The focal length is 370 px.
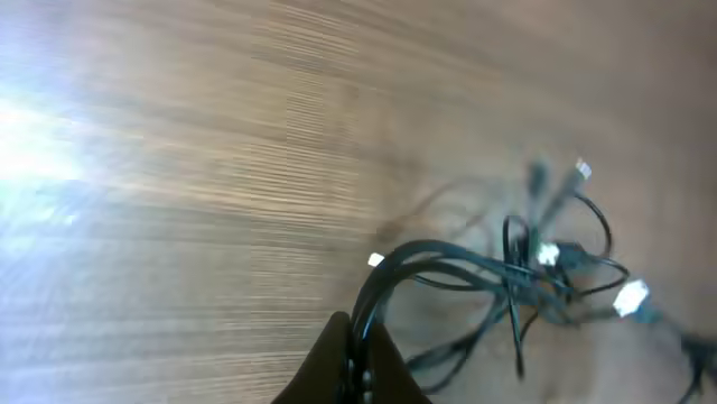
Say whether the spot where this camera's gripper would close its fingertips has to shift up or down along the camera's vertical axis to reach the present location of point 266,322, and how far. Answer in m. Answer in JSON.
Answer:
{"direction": "down", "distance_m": 0.041}

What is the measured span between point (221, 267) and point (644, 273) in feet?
1.35

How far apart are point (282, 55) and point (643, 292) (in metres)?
0.42

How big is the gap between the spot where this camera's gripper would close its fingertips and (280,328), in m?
0.15

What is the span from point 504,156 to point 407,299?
148 mm

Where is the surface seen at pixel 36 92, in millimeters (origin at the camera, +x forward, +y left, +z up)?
(189, 170, 58)

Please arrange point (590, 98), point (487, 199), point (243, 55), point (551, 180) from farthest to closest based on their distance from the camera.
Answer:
point (590, 98)
point (551, 180)
point (487, 199)
point (243, 55)

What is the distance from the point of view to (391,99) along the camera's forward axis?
0.886 ft

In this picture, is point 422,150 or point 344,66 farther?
point 422,150

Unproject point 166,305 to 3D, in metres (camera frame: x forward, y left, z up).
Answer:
(0.206, 0.110, -0.058)

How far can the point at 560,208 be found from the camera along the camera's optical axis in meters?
0.33

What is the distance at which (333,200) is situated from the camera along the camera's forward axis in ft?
0.81

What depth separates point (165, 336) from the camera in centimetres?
20.4

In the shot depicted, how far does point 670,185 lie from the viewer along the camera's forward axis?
40.2 cm

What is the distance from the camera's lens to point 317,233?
242 millimetres

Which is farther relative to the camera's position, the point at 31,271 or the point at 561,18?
the point at 561,18

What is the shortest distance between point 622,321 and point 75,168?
464mm

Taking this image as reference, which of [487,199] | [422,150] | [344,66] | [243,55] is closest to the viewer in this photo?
[243,55]

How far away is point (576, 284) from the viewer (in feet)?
1.10

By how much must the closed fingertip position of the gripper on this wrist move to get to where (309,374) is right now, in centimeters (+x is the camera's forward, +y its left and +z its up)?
(-3.3, 0.8, 0.4)

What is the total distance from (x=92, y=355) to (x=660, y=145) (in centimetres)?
53.8

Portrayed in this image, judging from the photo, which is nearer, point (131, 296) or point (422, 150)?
point (131, 296)

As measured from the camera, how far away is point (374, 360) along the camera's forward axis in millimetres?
67

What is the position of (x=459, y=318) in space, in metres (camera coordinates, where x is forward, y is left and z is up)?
(0.281, -0.077, -0.089)

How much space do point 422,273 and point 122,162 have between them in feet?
0.68

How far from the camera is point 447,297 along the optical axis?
0.28 m

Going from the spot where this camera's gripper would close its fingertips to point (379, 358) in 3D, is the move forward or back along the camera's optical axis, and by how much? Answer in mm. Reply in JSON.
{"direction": "back", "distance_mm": 27}
